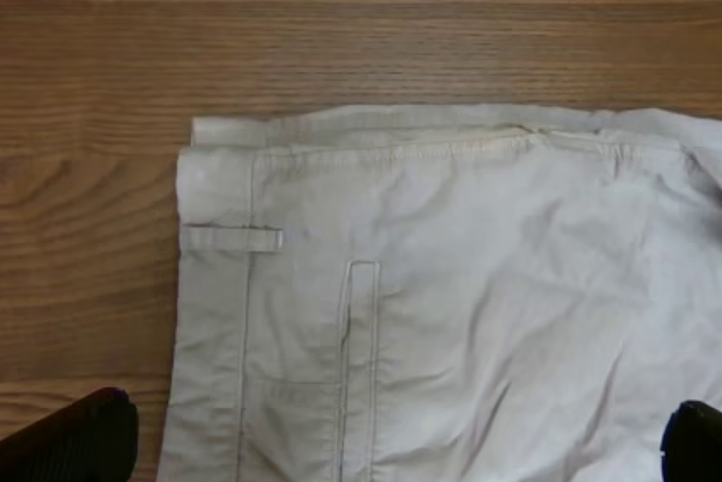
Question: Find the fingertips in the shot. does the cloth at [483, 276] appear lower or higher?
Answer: Higher

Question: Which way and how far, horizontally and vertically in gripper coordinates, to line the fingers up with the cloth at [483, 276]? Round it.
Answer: 5 cm right, 11 cm down

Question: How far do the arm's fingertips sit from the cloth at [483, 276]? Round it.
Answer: About 25 cm

